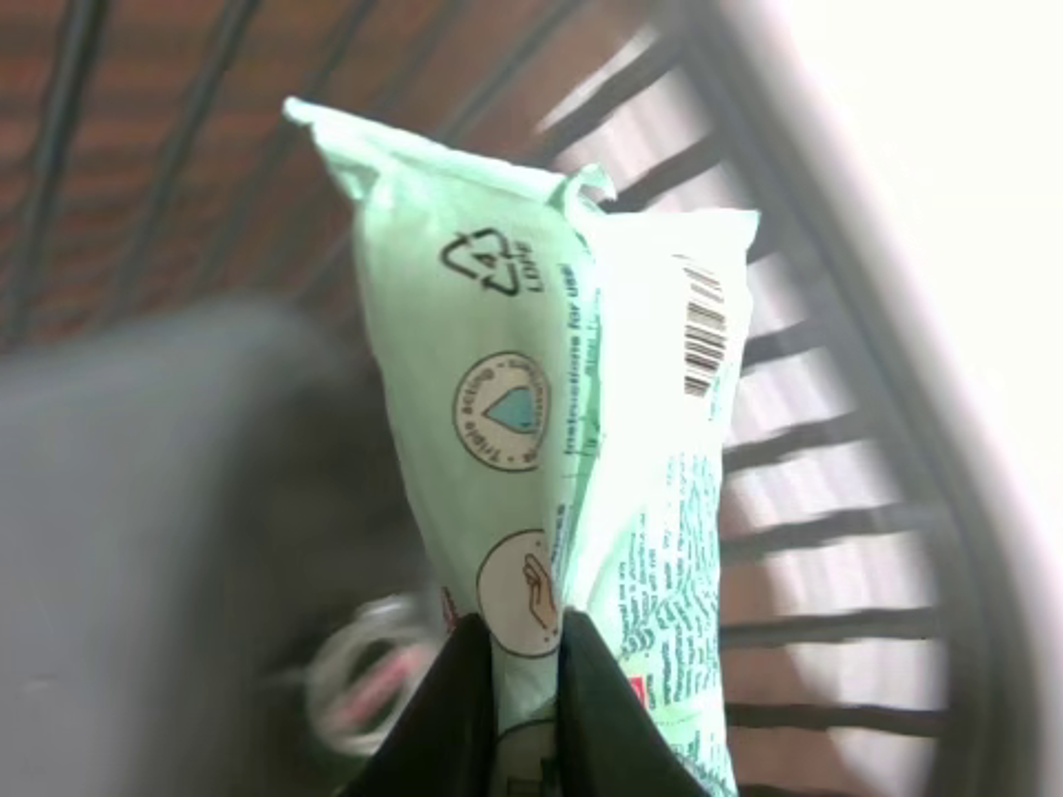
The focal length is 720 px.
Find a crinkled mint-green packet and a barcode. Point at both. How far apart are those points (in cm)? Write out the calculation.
Crinkled mint-green packet: at (559, 311), depth ≈ 10.6 cm
Barcode: at (707, 319), depth ≈ 13.3 cm
Offset in the image plane ≈ 2.9 cm
Depth offset = 13.3 − 10.6 = 2.7 cm
Distance = √(offset in the image plane² + depth offset²) = √(2.9² + 2.7²) = 4.0 cm
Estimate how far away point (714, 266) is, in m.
0.135
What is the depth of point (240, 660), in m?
0.291
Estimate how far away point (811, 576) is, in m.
0.257
